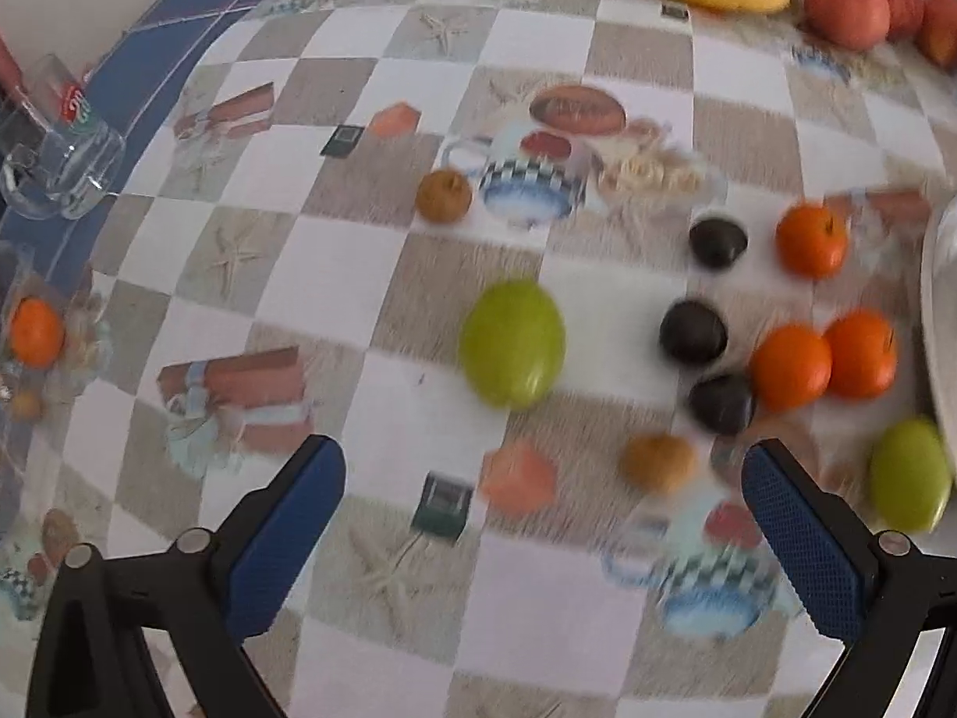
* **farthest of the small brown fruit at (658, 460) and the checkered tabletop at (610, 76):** the checkered tabletop
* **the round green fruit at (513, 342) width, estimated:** 39 mm
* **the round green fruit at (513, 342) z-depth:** 165 mm
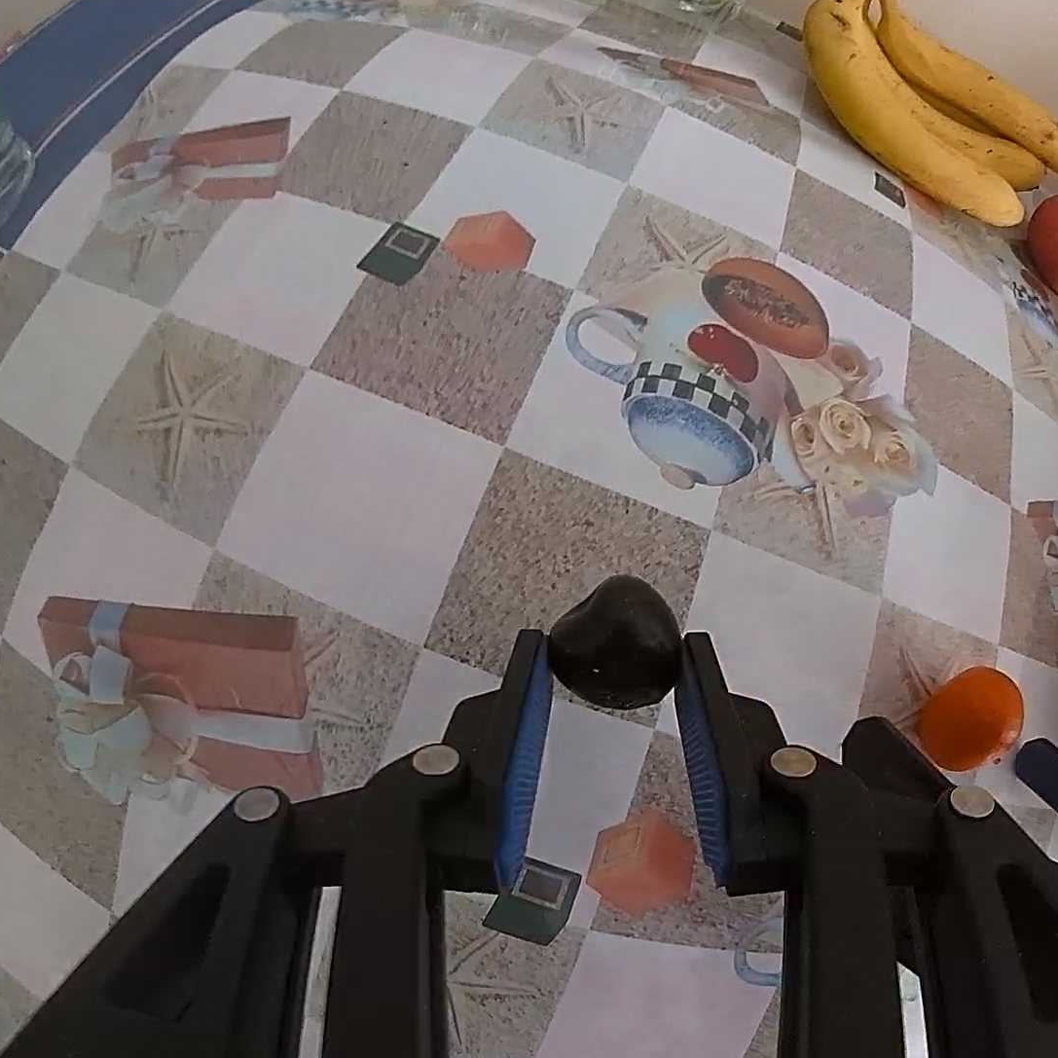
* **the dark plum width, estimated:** 26 mm
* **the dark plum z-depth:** 107 mm
